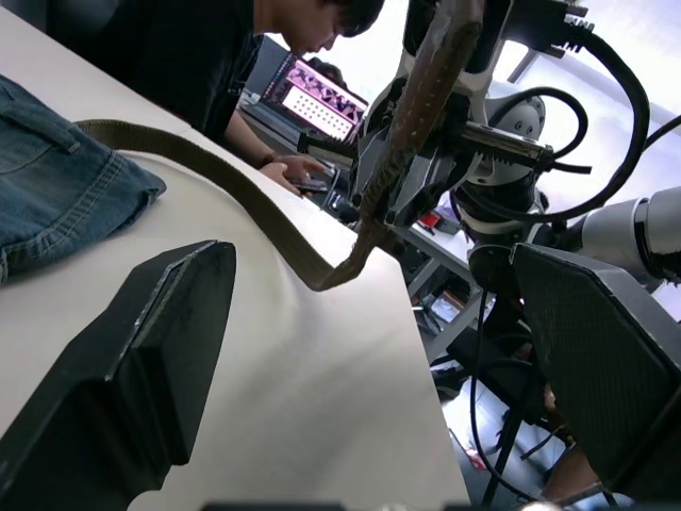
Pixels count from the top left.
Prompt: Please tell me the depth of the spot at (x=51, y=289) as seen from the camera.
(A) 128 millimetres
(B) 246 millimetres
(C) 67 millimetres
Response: (B)

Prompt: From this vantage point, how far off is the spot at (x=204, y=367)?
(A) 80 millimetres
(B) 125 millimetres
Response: (A)

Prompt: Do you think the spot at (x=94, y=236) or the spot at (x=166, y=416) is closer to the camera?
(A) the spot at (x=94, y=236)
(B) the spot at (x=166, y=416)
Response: (B)

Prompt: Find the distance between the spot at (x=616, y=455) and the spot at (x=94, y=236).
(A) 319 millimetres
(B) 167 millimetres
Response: (A)

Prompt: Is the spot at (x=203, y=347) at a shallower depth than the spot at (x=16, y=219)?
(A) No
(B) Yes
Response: (B)

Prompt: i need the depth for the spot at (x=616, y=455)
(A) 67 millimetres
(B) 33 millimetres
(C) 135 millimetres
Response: (A)

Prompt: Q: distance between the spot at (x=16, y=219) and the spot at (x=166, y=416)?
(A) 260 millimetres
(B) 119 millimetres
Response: (A)

